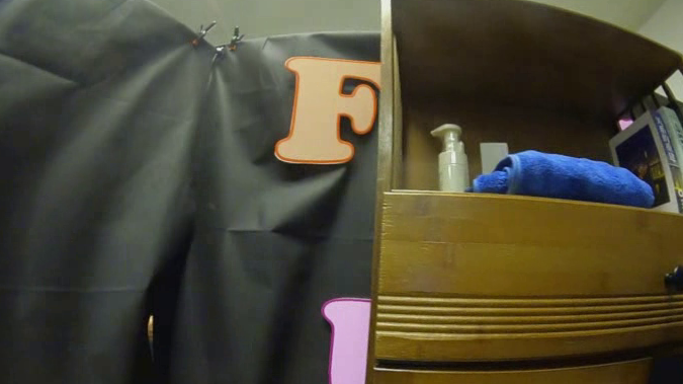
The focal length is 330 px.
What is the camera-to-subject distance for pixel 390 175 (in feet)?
0.897

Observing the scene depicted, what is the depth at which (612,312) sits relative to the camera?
176 millimetres

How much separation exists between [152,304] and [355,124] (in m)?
0.555

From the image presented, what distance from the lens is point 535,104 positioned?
1.993 feet

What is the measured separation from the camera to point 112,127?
46.3 centimetres

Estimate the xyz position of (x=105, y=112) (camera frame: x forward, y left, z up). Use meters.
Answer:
(0.450, 0.412, 0.186)

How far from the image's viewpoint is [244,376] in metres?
0.486

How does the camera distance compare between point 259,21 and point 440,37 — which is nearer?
point 440,37

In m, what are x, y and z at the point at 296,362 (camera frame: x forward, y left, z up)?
(0.530, 0.090, -0.361)

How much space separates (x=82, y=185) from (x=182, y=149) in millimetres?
239

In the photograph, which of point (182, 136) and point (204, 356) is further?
point (182, 136)

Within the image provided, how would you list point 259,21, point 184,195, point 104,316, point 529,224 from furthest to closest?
point 259,21, point 184,195, point 104,316, point 529,224

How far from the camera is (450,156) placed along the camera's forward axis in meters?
0.474

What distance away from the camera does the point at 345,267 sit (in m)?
0.573

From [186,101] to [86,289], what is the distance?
49.6 centimetres

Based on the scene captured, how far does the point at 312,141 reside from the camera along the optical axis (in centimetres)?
67.7

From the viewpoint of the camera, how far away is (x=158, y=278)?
46.1 centimetres

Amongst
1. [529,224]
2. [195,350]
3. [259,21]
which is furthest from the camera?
[259,21]

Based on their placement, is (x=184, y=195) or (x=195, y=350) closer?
(x=195, y=350)

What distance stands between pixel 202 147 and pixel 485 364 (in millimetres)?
668

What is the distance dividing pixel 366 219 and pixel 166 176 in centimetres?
38.8

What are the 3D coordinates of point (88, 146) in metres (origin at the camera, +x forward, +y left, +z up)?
(0.411, 0.411, 0.113)
